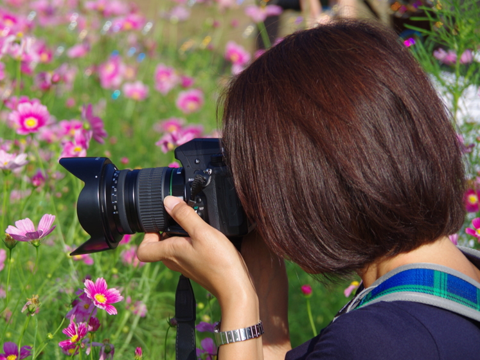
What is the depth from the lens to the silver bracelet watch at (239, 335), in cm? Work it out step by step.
Edges: (214, 335), (262, 324)
True span across the line of sight ~ 5.0 cm
Span in the image = sqrt((262 - 214)**2 + (335 - 324)**2) = 49 px
Focal length ~ 3680 px
Distance = focal length * true span / span in the image = 3680 * 5.0 / 49 = 375.5 cm
